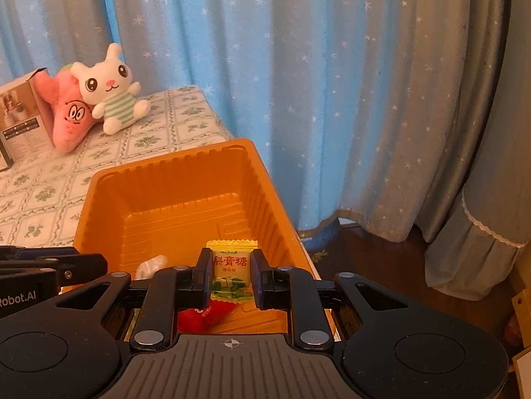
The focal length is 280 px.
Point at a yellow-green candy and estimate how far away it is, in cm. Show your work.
Location: (231, 273)
Edge pixels: (231, 239), (231, 302)
Size in the image = 302 - 239 = 63 px
Physical size ≈ 3.2 cm
Depth = focal length × physical size / size in the image = 280 × 3.2 / 63 = 14.2 cm
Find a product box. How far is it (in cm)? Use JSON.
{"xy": [22, 123], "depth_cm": 52.3}
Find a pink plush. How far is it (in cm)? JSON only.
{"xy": [70, 119], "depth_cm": 54.3}
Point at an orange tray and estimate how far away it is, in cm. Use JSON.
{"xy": [175, 169], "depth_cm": 36.1}
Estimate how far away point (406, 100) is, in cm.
79.1
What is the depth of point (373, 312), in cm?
6.3
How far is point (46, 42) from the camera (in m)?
0.67
